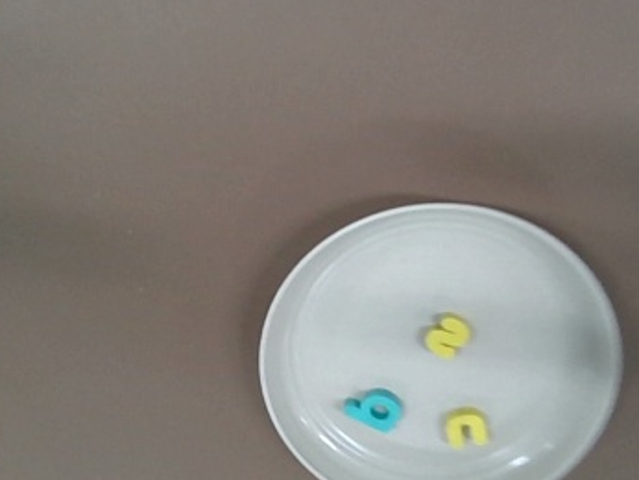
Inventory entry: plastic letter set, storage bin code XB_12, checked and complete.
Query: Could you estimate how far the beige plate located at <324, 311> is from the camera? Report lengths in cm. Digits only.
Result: 40.9
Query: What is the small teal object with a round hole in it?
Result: A letter-shaped piece
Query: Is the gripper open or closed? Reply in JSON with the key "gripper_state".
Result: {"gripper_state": "not visible"}
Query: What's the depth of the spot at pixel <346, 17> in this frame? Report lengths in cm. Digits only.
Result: 36.5
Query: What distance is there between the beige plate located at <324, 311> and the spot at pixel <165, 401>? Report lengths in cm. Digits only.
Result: 12.4
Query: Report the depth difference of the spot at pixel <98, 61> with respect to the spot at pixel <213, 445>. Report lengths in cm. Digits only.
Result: -7.0
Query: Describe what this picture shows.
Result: A pale round plate sits on a brownish surface, holding three small letter-shaped pieces, two yellow and one teal.
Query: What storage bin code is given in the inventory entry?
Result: The storage bin code is XB_12.
